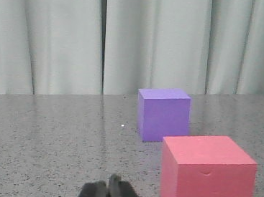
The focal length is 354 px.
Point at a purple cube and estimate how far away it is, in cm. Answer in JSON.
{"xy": [163, 112], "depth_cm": 46.2}
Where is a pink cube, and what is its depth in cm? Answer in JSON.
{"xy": [207, 182], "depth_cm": 27.4}
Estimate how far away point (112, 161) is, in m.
0.415
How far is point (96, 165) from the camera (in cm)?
40.4
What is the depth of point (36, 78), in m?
0.706
